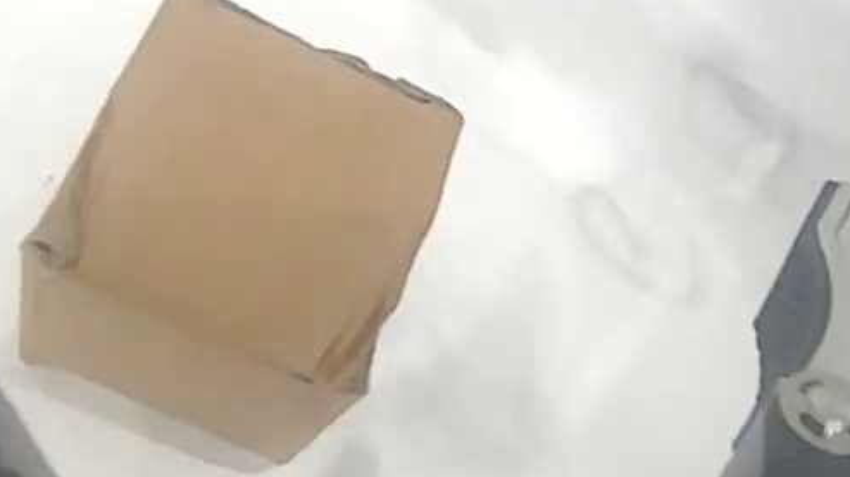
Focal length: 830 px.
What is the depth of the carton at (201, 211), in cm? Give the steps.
True size ≈ 7.5 cm
Opposite edges: (74, 159), (400, 292)
Apparent size = sqrt((400 - 74)^2 + (292 - 159)^2) = 352 px
Distance from the camera = focal length * true size / apparent size = 830 * 7.5 / 352 = 17.7 cm
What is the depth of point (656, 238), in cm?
32.7
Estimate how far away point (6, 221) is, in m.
0.246
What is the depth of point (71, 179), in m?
0.171
